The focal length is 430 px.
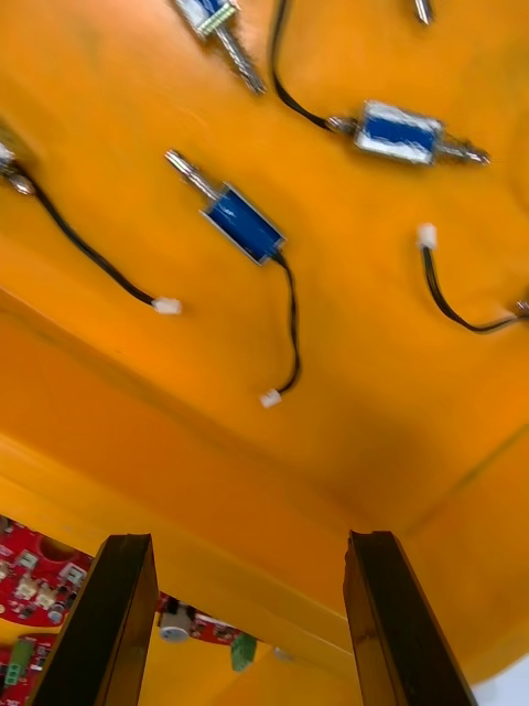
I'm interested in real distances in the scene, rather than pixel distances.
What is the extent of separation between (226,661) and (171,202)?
0.28m

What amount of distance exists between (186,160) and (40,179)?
5.8 cm

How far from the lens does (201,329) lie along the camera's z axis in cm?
18.9

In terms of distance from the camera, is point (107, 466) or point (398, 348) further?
point (398, 348)

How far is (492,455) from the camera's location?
8.57 inches

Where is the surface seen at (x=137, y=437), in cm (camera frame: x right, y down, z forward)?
(-4.5, 3.7, 16.9)

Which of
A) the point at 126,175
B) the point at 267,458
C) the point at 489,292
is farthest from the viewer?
the point at 267,458

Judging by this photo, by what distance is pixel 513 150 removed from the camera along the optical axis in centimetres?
16.4

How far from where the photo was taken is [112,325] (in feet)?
0.61

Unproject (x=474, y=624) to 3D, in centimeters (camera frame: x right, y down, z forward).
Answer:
(9.4, 12.0, 18.2)

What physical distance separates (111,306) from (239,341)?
5.7 centimetres

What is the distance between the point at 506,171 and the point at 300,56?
90mm

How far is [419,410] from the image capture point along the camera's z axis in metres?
0.21

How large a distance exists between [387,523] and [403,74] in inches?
8.29

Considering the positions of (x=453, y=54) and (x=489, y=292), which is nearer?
(x=453, y=54)

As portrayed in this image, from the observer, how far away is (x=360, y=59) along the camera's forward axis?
0.15m

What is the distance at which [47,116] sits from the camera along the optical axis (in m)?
0.16

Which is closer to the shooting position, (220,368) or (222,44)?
(222,44)

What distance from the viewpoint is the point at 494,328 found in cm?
17.7

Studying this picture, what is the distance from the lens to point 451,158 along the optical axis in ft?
0.54

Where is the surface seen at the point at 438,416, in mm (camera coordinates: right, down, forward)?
(89, 36, 208)

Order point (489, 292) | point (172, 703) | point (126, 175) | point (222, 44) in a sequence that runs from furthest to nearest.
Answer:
point (172, 703)
point (489, 292)
point (126, 175)
point (222, 44)

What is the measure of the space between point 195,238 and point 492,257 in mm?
123
